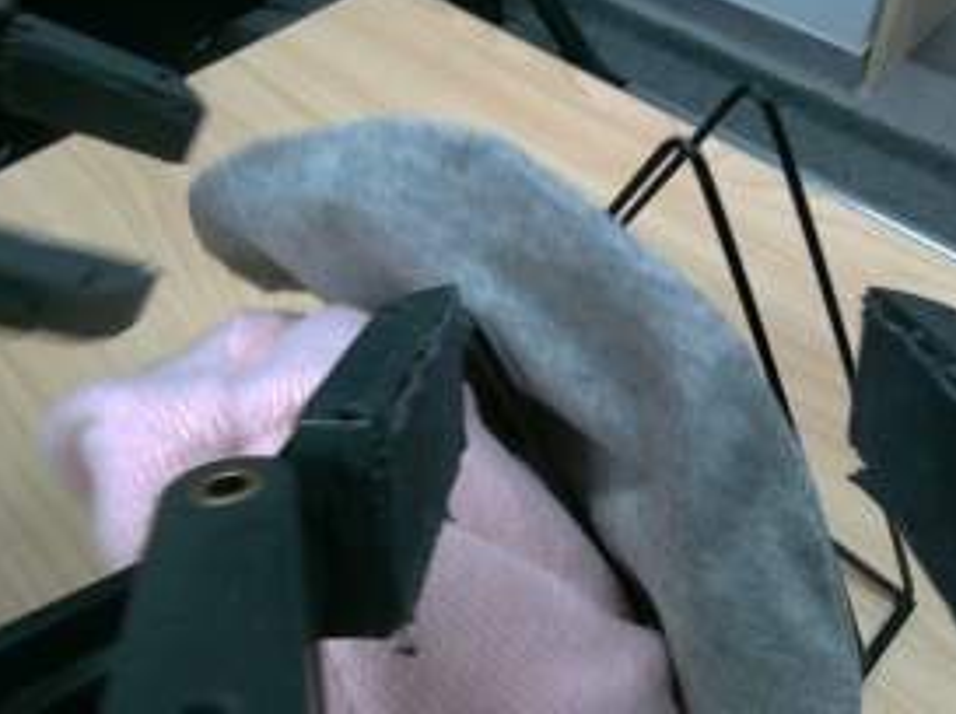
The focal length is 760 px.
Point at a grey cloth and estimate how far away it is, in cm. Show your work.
Location: (369, 211)
Edge pixels: (310, 133), (857, 655)
Size in the image = sqrt((857 - 310)^2 + (655 - 133)^2) = 756 px
Actual size: about 14.2 cm
Distance from the camera = focal length * actual size / size in the image = 760 * 14.2 / 756 = 14.3 cm
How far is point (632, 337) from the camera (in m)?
0.129
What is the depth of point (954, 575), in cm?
7.8
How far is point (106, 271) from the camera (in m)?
0.149
